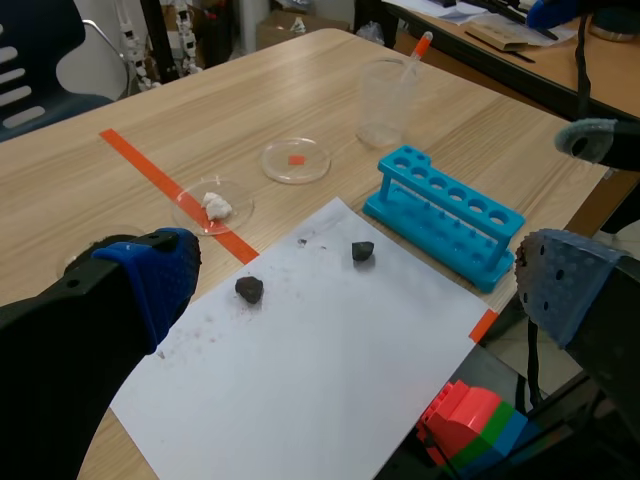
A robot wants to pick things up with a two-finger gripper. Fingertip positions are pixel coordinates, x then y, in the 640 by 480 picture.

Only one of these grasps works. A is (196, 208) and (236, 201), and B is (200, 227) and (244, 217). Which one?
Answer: A

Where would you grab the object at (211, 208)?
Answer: [[196, 213], [238, 203]]

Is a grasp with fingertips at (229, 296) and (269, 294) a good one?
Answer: Yes

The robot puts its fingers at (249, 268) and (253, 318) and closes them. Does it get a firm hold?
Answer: Yes

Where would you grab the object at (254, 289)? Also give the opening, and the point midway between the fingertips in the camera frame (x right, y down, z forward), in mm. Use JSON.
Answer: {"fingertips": [[225, 296], [274, 288]], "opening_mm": 46, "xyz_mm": [-69, 43, 372]}

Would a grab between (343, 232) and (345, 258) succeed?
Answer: No

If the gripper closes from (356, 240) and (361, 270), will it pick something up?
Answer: Yes

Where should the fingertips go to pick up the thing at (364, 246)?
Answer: [[354, 237], [365, 273]]

